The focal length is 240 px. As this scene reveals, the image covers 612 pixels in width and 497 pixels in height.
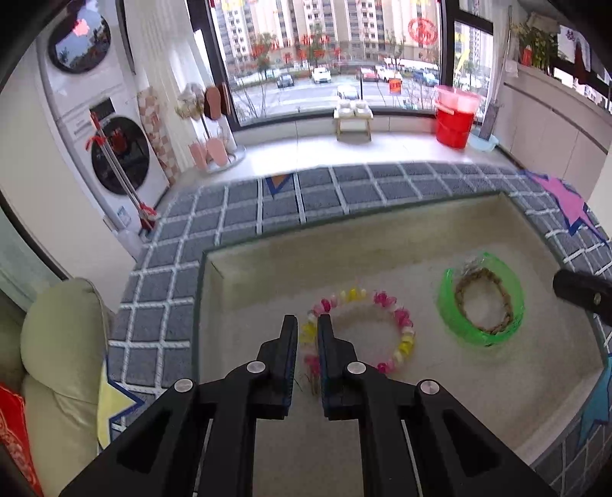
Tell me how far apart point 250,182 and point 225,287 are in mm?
153

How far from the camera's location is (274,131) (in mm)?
1624

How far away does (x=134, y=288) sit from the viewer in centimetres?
19.2

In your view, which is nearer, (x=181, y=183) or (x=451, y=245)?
(x=451, y=245)

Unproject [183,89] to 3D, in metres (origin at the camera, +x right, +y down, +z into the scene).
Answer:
(-0.858, -1.178, 1.124)

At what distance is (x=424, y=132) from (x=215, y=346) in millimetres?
2084

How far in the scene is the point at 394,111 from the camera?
147.1 cm

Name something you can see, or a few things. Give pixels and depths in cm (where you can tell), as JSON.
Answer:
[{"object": "shallow beige tray", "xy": [344, 237], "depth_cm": 17.5}, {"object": "cream cushion", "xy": [61, 337]}]

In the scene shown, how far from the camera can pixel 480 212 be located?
18.0 cm

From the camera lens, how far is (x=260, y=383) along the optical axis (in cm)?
6.9

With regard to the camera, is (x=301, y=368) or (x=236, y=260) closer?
(x=301, y=368)

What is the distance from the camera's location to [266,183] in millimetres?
269

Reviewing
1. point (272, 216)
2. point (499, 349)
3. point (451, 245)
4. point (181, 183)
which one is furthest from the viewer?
point (181, 183)

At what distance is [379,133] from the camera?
158.8cm

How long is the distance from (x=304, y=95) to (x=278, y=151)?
1.757ft

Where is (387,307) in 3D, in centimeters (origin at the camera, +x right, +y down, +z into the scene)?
(5.3, 3.1, 15.0)

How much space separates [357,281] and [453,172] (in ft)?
0.723

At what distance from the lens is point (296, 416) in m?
0.117
